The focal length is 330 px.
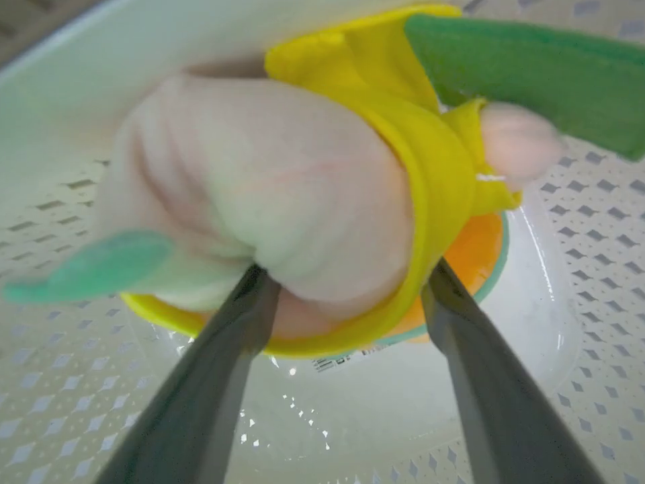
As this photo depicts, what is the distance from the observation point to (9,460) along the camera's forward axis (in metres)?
0.15

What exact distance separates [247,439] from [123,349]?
0.10 m

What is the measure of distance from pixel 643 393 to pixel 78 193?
0.792 feet

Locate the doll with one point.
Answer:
(279, 181)

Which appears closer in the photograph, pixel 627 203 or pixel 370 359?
pixel 627 203

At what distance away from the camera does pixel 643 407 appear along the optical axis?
4.88 inches

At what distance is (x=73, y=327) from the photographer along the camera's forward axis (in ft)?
0.60

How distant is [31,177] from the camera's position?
0.335 feet

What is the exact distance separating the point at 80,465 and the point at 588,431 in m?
0.25

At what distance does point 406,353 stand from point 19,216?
19.6 cm

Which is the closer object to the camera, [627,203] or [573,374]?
[627,203]

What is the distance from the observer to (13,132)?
0.258 feet

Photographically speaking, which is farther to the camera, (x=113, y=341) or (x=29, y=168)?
(x=113, y=341)

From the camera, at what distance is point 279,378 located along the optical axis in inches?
8.77

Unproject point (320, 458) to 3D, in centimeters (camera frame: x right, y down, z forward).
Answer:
(-0.1, 14.6, 22.3)

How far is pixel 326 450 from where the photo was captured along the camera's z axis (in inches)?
8.85

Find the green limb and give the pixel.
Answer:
(555,74)

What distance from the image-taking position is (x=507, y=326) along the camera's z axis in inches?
7.38

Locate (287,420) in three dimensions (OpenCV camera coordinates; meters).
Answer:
(-0.025, 0.124, 0.232)
